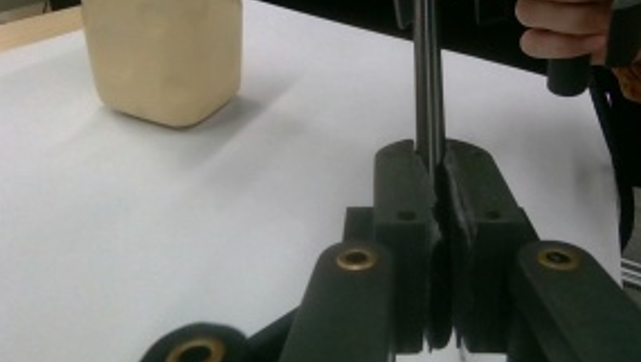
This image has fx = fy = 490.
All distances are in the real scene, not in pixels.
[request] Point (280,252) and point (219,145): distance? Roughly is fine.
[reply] about 11 centimetres
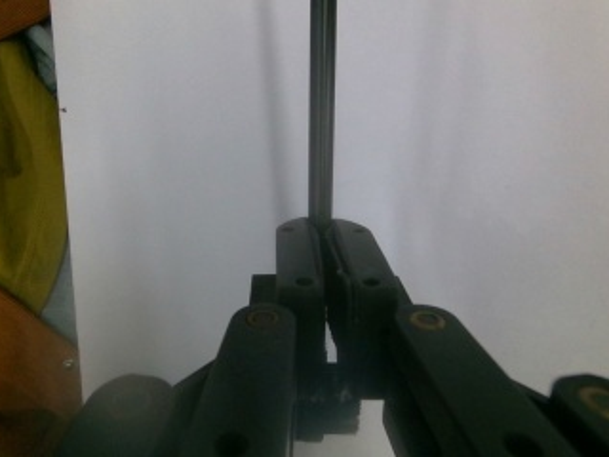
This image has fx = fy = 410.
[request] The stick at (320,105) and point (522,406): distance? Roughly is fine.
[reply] about 6 centimetres
